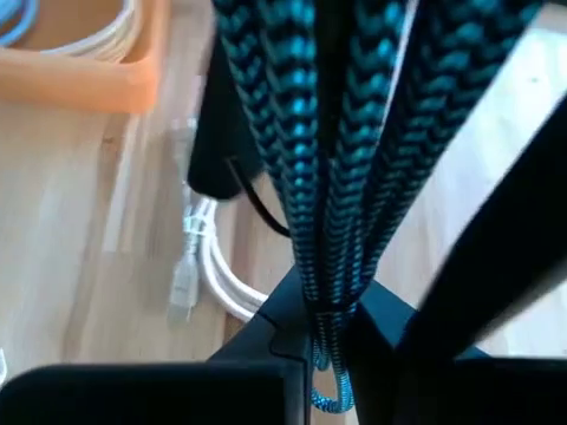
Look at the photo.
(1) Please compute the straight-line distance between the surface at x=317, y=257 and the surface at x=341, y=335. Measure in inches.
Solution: approx. 1.1 inches
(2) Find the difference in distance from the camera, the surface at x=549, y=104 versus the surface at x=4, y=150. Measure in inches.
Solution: approx. 4.4 inches
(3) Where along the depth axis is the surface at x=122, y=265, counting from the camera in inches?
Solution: approx. 10.3 inches
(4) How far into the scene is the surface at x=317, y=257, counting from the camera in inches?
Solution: approx. 2.8 inches
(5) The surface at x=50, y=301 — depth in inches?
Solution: approx. 9.7 inches
